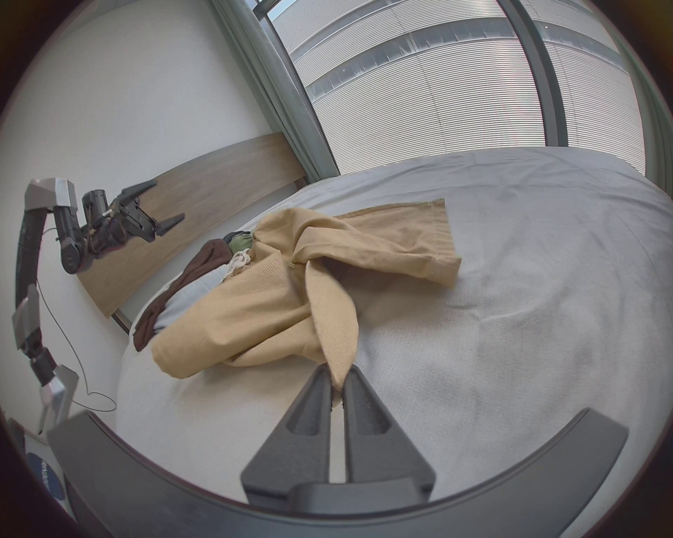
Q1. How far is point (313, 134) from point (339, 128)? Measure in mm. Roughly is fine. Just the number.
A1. 176

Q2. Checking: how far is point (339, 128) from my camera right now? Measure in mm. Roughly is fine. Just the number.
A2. 1027

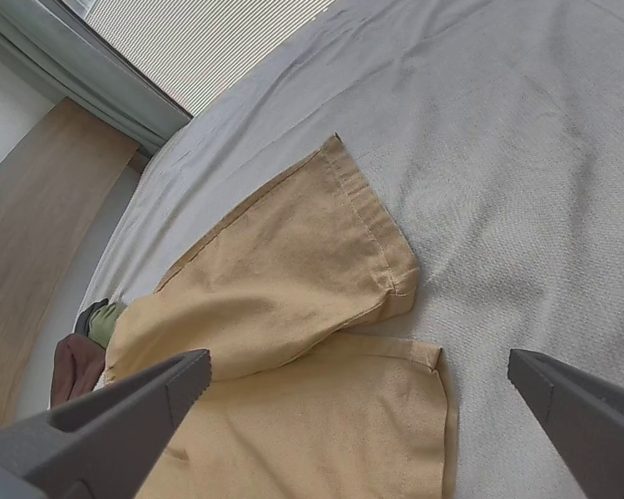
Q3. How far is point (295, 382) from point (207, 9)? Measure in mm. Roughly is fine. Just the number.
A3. 1213

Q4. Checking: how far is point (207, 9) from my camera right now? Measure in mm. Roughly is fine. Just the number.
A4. 927

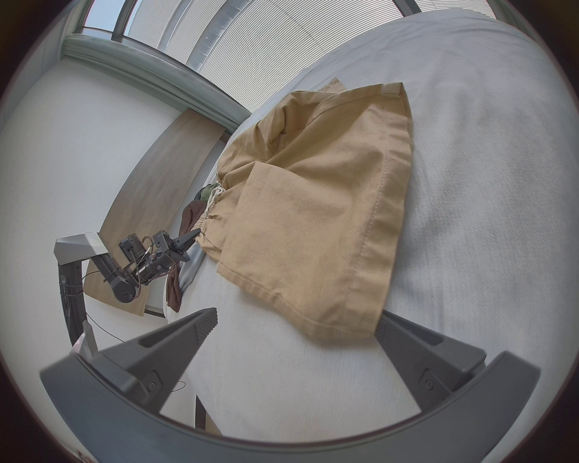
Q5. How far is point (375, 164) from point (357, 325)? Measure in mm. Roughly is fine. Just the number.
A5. 116

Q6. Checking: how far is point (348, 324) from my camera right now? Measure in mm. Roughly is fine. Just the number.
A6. 85

